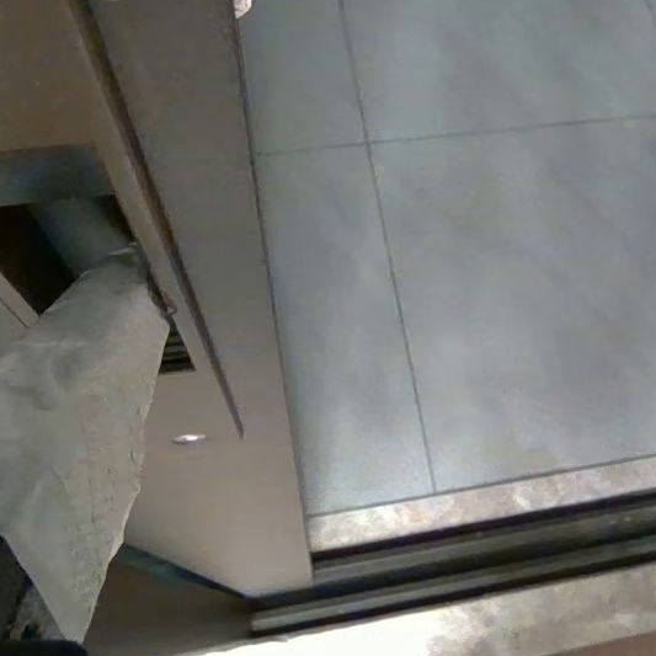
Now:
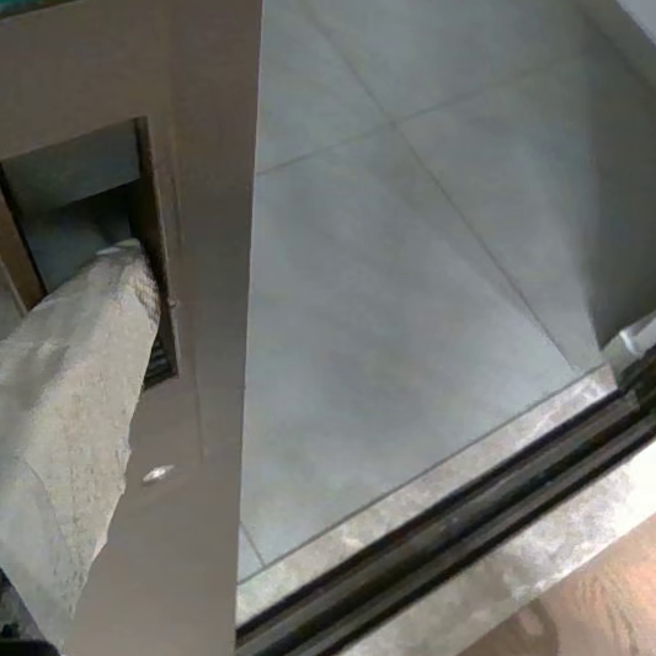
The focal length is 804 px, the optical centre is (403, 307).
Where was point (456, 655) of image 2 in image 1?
[587, 645]
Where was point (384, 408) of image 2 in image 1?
[592, 387]
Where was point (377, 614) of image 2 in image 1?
[524, 577]
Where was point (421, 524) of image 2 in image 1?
[591, 511]
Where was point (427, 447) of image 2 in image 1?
[622, 440]
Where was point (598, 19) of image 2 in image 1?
out of view
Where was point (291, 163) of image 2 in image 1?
[575, 123]
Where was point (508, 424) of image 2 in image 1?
out of view
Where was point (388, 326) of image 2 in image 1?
[620, 311]
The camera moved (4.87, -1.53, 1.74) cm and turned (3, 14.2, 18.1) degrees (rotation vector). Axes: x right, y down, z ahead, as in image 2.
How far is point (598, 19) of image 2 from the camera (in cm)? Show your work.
In image 1: out of view, so can't triangulate
Estimated depth ≈ 174.5 cm
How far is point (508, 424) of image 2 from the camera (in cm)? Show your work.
In image 1: out of view, so can't triangulate
Estimated depth ≈ 127.7 cm
